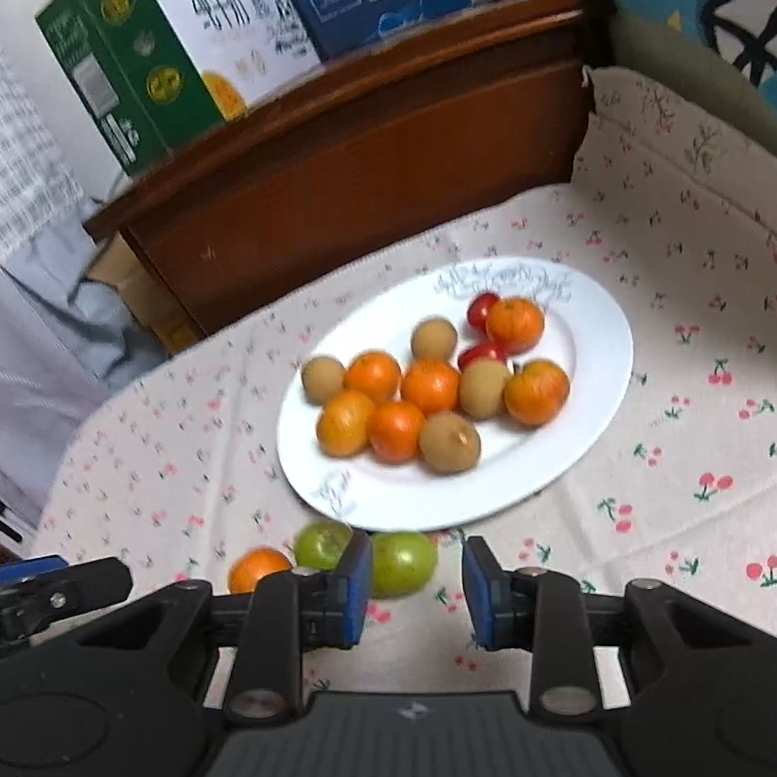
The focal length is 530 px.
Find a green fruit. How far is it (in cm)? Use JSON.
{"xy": [405, 559], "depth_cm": 20.5}
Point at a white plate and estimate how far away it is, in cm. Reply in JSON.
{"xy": [361, 492], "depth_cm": 25.3}
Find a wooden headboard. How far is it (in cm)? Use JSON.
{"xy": [420, 130], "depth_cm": 37.3}
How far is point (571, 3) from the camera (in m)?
0.28
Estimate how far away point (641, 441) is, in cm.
22.1
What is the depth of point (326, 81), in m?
0.33
